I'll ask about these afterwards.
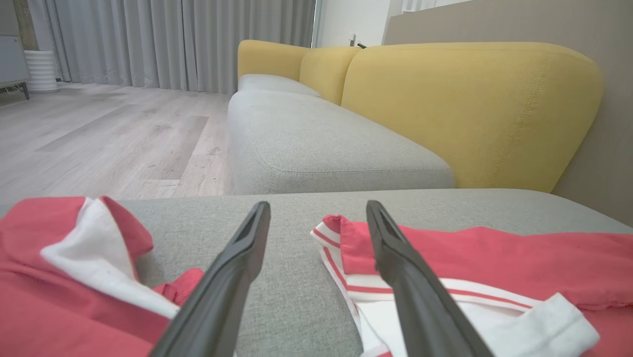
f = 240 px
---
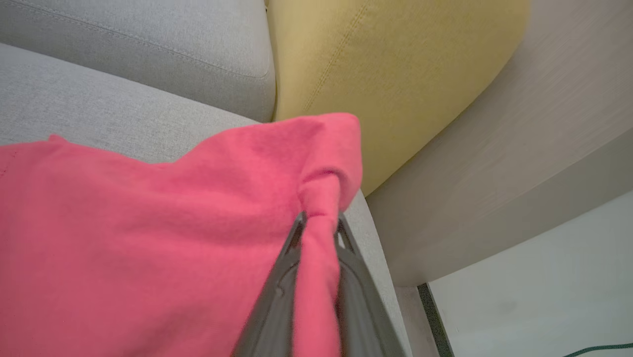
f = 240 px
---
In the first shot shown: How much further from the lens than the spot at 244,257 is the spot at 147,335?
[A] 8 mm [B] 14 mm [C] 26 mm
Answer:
C
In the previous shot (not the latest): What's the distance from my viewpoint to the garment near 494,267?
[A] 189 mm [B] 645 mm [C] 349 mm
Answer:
A
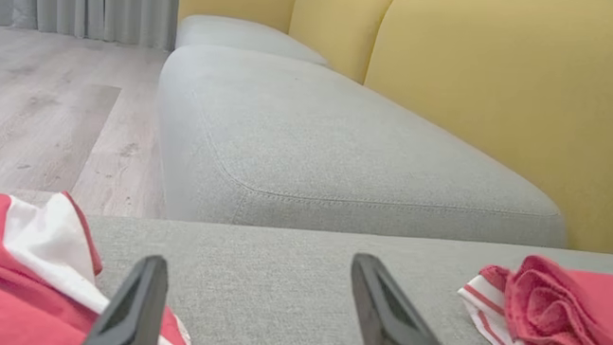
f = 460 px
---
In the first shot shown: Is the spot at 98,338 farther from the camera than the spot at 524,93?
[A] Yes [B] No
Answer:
B
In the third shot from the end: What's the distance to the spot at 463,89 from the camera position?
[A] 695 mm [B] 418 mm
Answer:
A
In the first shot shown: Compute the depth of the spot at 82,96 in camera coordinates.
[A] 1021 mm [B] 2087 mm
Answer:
B
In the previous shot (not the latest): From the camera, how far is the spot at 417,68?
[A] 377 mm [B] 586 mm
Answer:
A
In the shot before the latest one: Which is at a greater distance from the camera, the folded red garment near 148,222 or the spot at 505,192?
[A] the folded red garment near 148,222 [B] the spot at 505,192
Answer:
B
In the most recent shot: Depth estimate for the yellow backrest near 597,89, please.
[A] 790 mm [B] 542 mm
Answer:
A
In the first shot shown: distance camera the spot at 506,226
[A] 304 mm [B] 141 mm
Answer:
A
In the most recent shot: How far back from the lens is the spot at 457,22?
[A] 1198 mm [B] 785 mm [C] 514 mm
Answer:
A
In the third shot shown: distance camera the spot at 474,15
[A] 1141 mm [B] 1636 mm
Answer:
A
